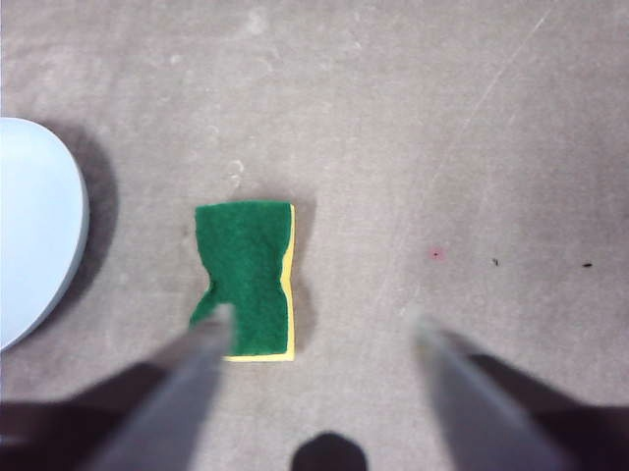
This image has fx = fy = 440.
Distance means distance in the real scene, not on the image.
[request] distance between the spot at (407, 89) and the spot at (406, 287)?
[reply] Approximately 15.1 cm.
[request] Distance from the spot at (60, 155) to the spot at (193, 178)?
[reply] I get 10.8 cm.
[request] Which one's further back, the spot at (193, 178) or the spot at (406, 287)?
[reply] The spot at (193, 178) is further.
[request] Relative to the camera, is the spot at (266, 131) nearer than the spot at (257, 382)? (Y/N)
[reply] N.
[request] What's the length of the vector from the spot at (489, 225) to the spot at (257, 382)?
[reply] Roughly 18.7 cm in a straight line.
[request] What is the distance between the camera and the spot at (407, 89)?
[reply] I'd say 33.5 cm.
